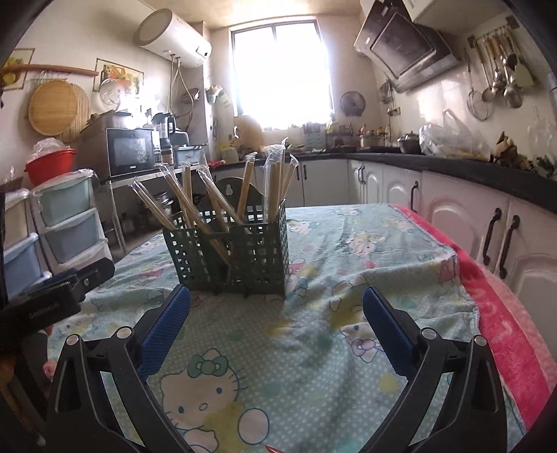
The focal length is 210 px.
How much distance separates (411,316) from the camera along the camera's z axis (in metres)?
0.204

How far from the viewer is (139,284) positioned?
33.9cm

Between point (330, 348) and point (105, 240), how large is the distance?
3.466 feet

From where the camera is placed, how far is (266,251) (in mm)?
269

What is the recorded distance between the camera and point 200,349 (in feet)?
0.648

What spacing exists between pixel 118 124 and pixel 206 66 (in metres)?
1.675

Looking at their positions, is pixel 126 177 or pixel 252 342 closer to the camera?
pixel 252 342

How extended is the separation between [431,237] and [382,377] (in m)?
0.359

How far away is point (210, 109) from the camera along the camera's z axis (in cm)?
205.0

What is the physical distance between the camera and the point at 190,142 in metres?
2.002

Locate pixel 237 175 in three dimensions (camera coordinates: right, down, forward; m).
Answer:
(-0.348, -0.488, 1.862)

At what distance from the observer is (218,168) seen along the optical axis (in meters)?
1.863

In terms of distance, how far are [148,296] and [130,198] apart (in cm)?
136.7

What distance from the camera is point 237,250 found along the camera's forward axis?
0.274 m

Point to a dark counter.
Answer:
(452,164)

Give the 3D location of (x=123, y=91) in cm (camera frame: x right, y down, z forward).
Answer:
(-108.0, -97.1, 97.6)

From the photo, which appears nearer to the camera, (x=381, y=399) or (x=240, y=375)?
(x=381, y=399)

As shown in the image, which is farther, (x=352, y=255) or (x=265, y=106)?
(x=265, y=106)

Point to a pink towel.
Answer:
[508, 321]
